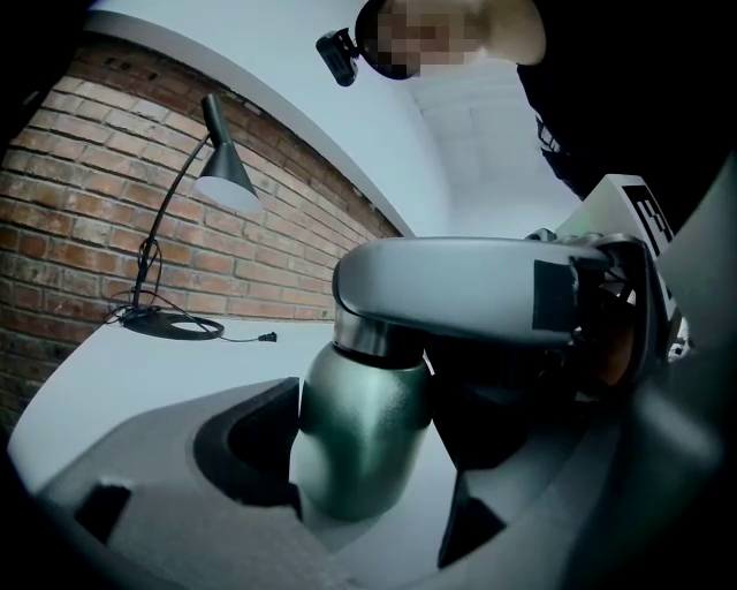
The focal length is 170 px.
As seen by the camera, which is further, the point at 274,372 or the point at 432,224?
the point at 432,224

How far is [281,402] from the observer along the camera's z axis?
0.236 feet

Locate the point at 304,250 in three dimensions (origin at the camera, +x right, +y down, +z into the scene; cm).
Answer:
(-26.0, -17.5, 64.6)

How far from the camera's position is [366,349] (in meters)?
0.082

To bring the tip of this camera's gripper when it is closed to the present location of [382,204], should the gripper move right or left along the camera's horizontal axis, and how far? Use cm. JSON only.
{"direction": "right", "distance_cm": 5.8}

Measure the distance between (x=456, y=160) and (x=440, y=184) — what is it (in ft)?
2.658

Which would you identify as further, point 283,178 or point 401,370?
point 283,178

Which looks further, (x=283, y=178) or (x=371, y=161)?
(x=371, y=161)

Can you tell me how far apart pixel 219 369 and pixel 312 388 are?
209mm

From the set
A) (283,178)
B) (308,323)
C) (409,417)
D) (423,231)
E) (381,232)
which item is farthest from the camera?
(423,231)

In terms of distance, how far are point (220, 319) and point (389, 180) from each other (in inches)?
39.16

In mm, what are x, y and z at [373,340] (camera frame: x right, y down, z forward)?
(1, 22, 81)

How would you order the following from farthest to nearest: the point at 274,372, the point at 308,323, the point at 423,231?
the point at 423,231, the point at 308,323, the point at 274,372

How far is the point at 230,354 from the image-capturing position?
0.235m

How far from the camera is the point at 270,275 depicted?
54.0 cm

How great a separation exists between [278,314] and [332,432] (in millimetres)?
595

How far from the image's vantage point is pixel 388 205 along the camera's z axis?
91.0cm

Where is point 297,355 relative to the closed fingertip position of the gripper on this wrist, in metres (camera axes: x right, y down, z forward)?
(-0.151, 0.064, 0.204)

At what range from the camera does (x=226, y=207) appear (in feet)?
1.267

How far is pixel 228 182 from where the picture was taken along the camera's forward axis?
0.232 metres

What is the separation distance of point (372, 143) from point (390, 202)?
0.318 metres

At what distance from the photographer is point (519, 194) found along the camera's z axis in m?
2.064

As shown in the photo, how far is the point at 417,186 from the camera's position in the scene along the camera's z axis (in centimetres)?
120.4

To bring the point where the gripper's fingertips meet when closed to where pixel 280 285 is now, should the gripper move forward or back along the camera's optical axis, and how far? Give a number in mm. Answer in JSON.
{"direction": "forward", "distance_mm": 466}

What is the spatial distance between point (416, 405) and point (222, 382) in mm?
225

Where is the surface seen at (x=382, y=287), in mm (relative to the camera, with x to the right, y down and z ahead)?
(3, -2, 49)

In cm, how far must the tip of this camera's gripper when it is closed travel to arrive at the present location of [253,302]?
55.0
